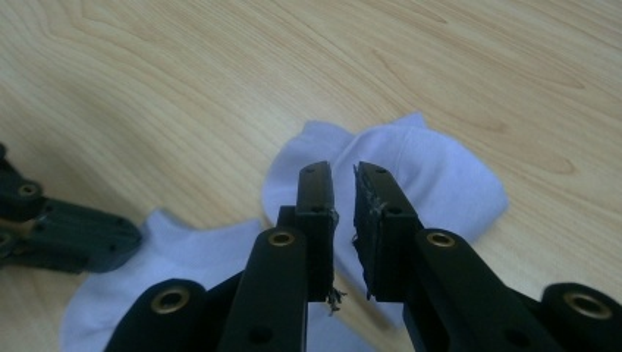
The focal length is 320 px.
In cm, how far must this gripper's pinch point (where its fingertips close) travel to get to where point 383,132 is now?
6.9

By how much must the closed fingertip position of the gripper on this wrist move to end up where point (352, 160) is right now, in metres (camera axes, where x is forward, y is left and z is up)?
(0.056, -0.013, 0.014)

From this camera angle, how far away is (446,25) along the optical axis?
230mm

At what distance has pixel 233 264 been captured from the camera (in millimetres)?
148

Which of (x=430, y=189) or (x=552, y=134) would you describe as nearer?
(x=430, y=189)

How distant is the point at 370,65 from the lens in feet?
0.704

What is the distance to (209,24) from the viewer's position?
0.233 metres

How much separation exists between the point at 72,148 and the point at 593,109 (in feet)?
1.047

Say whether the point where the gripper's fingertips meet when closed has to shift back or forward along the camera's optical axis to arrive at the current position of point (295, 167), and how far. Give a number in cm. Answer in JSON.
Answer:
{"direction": "forward", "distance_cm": 6.2}

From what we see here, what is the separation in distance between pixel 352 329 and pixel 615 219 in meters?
0.151

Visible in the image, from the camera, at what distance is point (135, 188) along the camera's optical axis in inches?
6.97

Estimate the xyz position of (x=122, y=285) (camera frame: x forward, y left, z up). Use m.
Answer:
(0.151, 0.090, -0.052)

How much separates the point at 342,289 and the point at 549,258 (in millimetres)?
105

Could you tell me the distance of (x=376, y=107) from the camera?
0.199 metres

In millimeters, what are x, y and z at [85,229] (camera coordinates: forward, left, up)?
(134, 95, -23)

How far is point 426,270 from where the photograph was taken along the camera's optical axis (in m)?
0.062

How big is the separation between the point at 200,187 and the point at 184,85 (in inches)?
2.97

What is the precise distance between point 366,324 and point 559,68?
0.690 ft

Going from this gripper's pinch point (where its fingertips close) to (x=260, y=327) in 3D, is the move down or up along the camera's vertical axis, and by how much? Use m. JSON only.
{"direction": "down", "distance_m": 0.016}

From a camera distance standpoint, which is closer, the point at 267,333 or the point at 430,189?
the point at 267,333

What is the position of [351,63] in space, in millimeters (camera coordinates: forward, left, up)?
(215, -28, 76)

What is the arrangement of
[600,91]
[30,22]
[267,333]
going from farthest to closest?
1. [30,22]
2. [600,91]
3. [267,333]

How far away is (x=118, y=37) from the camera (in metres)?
0.228

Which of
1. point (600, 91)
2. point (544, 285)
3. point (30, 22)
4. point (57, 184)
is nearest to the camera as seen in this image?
point (544, 285)

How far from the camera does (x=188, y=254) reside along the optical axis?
0.507 ft

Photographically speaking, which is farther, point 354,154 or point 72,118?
point 72,118

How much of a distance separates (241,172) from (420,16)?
175 millimetres
